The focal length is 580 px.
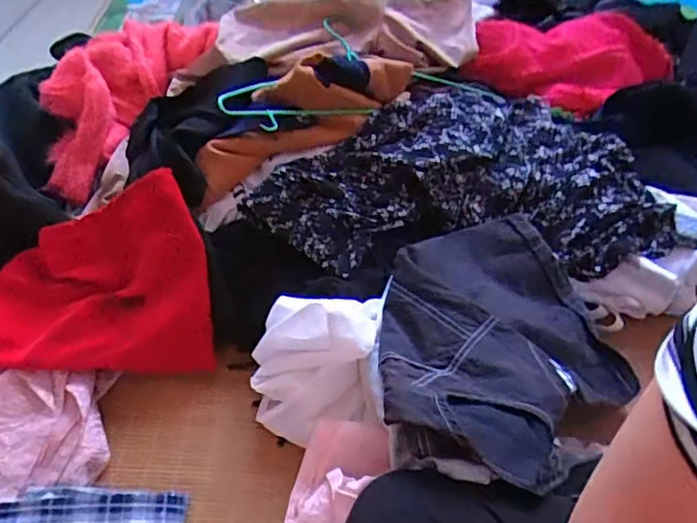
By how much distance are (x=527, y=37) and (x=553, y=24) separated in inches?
3.08

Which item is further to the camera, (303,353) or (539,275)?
(539,275)

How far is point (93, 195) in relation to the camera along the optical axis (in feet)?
2.683

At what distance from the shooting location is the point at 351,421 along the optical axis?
0.617 m

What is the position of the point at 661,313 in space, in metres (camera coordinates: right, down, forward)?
(0.388, 0.064, 0.717)

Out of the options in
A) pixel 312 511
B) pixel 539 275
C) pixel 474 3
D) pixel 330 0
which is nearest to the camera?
pixel 312 511

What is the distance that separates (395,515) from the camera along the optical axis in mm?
454

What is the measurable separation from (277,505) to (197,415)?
0.477ft

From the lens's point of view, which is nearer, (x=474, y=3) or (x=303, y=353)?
(x=303, y=353)

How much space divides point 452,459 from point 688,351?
296 millimetres

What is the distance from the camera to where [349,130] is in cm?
74.8

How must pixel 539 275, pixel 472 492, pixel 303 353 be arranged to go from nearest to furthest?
1. pixel 472 492
2. pixel 303 353
3. pixel 539 275

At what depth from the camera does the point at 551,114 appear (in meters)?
0.861

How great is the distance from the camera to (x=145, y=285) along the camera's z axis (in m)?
0.675

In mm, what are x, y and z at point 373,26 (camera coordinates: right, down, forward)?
(37, -348, 855)

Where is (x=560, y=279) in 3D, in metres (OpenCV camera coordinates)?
(0.259, 0.022, 0.704)

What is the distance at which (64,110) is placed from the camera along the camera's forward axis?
859mm

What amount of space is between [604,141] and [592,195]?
127 millimetres

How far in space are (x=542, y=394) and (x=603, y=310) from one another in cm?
23.6

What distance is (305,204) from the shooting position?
687 millimetres

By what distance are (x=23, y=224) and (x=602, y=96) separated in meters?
0.833

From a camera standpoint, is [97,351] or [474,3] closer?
[97,351]

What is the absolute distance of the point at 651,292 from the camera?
0.707 m
